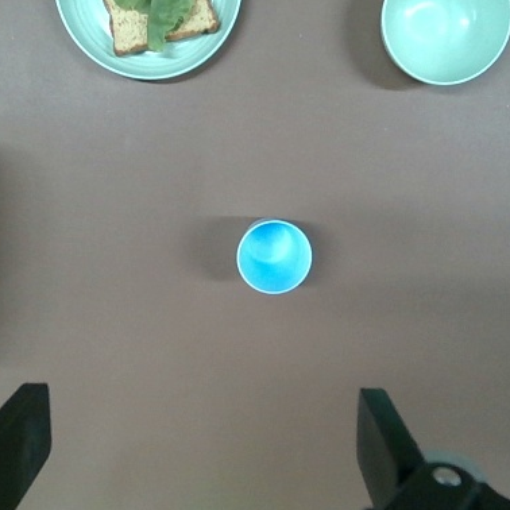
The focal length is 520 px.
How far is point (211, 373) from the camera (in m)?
0.647
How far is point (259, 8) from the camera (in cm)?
57.7
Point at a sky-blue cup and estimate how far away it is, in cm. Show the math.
Position in the image: (274, 257)
Endpoints: (274, 219), (274, 294)
Apparent size = 294 - 219 = 75 px
Actual size ≈ 8.6 cm
Depth = focal length × actual size / apparent size = 520 × 8.6 / 75 = 59.6 cm
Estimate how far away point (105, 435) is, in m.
0.659
